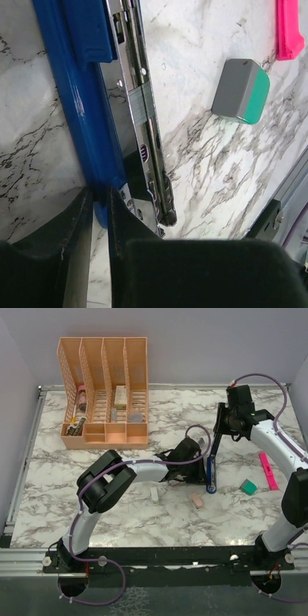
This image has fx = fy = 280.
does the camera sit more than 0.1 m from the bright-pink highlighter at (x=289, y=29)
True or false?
true
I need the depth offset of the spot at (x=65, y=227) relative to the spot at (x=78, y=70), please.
-0.028 m
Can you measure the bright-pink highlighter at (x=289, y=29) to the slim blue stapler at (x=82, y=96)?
0.234 m
